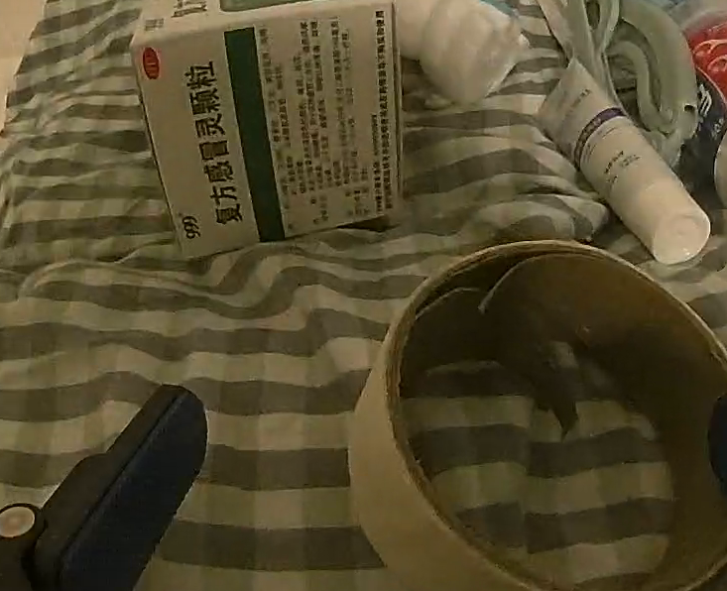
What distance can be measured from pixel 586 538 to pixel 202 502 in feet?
0.259

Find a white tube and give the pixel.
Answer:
(623, 159)

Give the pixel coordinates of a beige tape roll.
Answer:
(544, 437)

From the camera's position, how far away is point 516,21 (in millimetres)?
224

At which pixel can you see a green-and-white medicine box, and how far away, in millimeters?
(267, 104), 165 millimeters

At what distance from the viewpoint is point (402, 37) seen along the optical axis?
0.233 m

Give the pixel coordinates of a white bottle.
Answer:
[464,37]

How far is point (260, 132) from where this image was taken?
0.558 ft

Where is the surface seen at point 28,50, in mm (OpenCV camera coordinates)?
(-201, -132, 297)

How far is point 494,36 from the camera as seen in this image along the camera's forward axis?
0.218 m

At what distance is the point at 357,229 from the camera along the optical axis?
19.8 cm

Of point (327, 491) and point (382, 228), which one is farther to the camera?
point (382, 228)

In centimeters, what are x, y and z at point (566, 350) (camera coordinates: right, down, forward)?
(4.8, 1.4, 14.0)

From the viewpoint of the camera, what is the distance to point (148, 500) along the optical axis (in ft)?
0.295

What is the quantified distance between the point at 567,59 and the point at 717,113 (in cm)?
10.4

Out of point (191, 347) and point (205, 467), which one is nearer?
point (205, 467)

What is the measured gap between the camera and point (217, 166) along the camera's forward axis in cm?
17.3

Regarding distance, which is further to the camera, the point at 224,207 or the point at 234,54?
the point at 224,207

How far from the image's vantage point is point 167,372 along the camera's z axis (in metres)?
0.141

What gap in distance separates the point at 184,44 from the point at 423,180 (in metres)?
0.098

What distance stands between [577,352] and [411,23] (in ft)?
0.509
